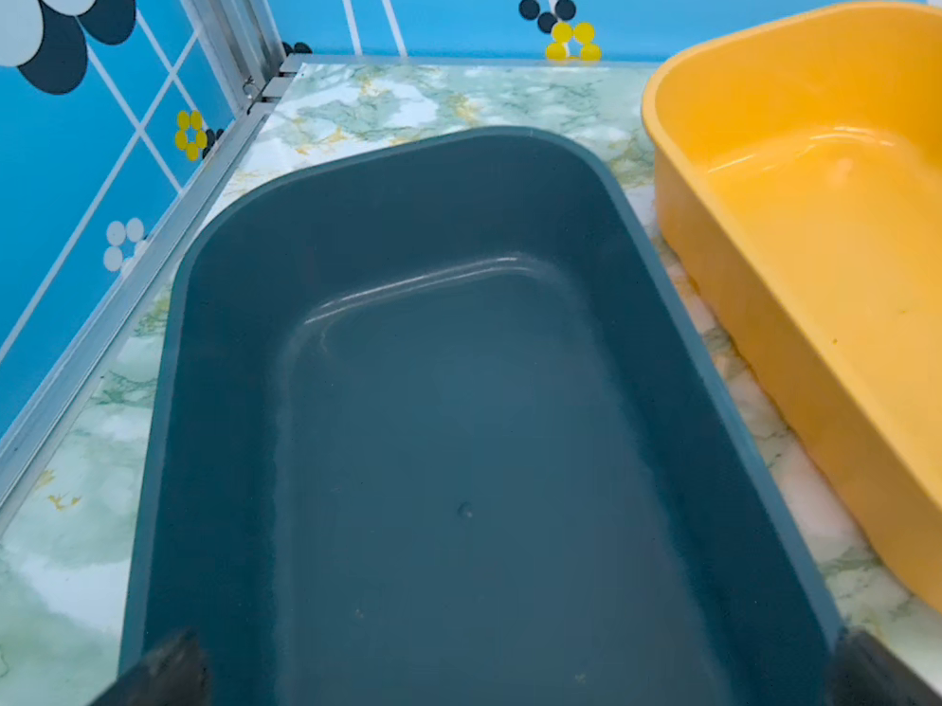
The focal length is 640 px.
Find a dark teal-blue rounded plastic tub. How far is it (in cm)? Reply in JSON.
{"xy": [223, 459], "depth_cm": 21.8}
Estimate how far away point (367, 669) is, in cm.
20.6
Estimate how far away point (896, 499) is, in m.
0.18
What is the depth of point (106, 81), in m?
0.37
